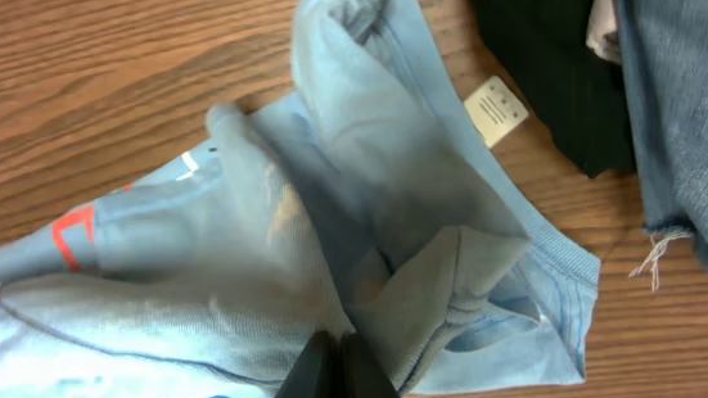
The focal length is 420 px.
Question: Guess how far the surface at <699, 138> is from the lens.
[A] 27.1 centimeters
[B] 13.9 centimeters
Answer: B

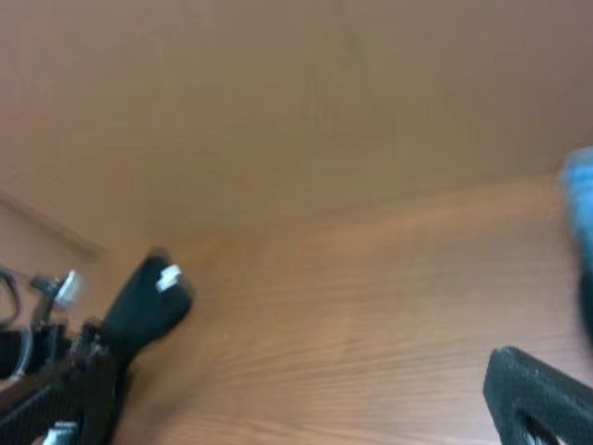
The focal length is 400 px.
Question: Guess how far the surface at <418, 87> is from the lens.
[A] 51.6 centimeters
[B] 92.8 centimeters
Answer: A

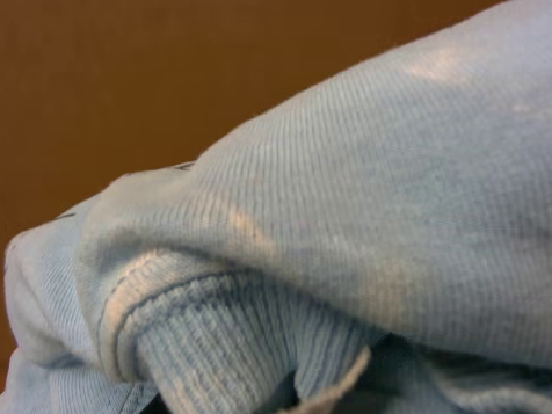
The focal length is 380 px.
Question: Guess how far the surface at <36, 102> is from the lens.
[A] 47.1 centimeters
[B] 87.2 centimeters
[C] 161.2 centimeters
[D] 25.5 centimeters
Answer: D

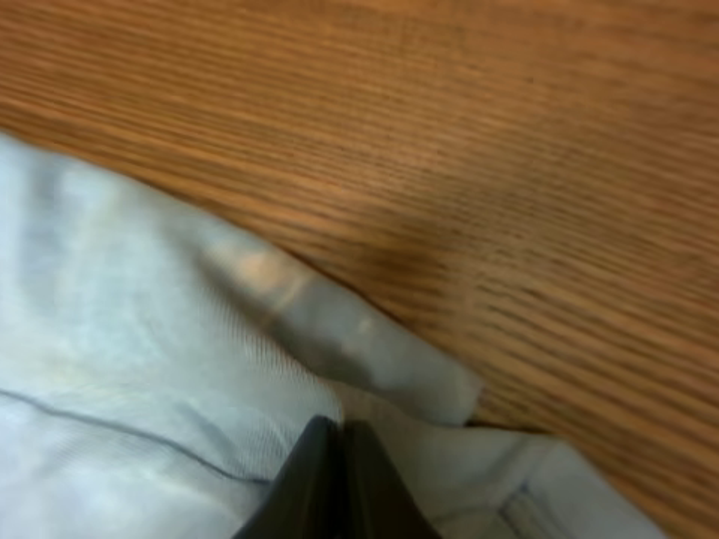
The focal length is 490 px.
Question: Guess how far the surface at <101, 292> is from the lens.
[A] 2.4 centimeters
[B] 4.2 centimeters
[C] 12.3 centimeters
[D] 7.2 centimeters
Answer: C

